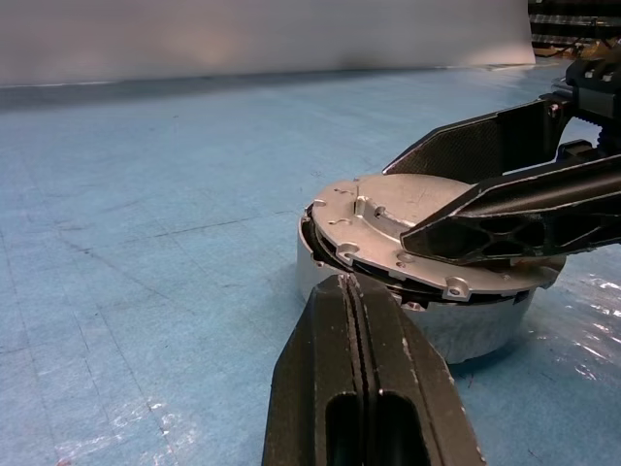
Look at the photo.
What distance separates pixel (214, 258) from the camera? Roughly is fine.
18 cm from the camera.
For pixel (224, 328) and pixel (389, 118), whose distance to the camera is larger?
Farther: pixel (389, 118)
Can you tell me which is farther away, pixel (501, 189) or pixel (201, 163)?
Pixel (201, 163).
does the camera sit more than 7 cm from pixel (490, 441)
Yes.
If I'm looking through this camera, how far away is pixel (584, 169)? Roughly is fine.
10 cm, roughly.
